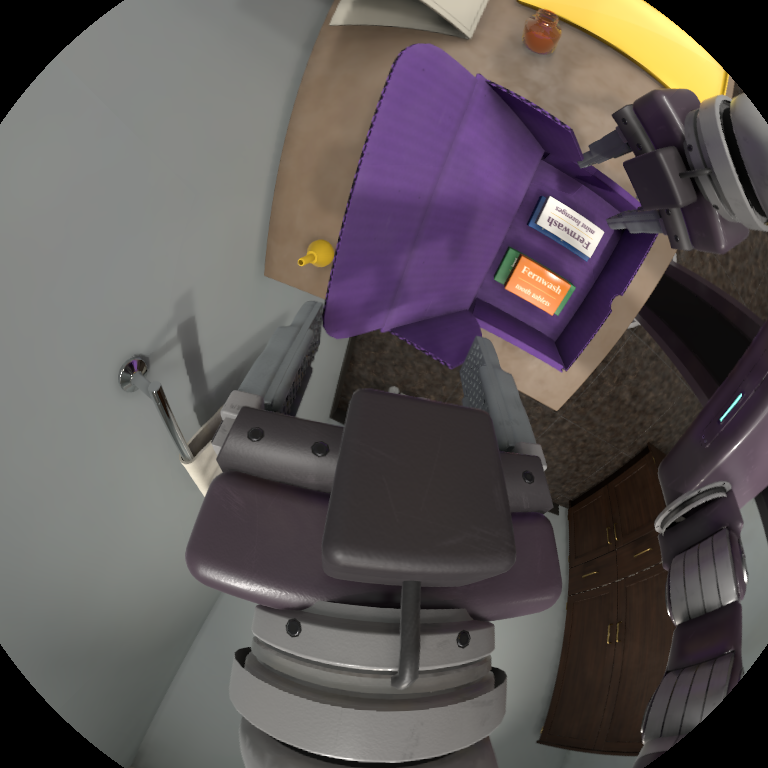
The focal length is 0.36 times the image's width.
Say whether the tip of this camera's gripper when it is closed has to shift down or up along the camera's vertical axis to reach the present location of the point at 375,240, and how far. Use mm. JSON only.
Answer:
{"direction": "up", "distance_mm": 54}

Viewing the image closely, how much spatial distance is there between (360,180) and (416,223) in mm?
55

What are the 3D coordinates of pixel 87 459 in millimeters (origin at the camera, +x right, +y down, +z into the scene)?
(-374, 95, 199)

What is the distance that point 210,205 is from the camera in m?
0.256

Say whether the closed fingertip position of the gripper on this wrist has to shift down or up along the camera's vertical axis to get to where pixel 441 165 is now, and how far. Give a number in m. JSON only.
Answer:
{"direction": "up", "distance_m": 0.102}

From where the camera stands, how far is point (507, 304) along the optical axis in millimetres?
338

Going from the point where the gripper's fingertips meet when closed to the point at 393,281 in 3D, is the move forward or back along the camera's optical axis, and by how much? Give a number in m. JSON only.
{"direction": "forward", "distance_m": 0.023}

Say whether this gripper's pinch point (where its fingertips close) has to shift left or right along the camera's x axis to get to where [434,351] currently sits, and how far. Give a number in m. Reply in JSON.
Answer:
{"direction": "right", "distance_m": 0.033}

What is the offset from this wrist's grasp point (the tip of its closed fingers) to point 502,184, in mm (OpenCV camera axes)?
(89, -135, 15)

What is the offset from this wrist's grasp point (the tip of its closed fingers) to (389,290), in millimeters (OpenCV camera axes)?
(-3, -38, 27)

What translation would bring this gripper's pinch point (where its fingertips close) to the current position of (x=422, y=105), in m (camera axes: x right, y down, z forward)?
(0.012, -0.110, -0.069)

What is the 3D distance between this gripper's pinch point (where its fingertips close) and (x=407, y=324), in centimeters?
8.0

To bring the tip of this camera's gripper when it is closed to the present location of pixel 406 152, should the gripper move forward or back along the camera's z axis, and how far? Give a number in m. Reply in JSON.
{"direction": "back", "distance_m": 0.049}

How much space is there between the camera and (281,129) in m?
0.269

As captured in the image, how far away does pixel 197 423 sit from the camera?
17.47 inches

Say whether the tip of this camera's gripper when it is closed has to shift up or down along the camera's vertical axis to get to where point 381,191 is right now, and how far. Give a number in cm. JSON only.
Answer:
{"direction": "up", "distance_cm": 7.2}

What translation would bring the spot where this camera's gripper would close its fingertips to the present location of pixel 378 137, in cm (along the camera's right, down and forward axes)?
(-1.0, -8.6, -6.4)

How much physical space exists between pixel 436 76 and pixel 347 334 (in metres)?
0.170

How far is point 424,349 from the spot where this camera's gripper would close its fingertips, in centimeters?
6.2

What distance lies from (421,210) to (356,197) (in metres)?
0.051
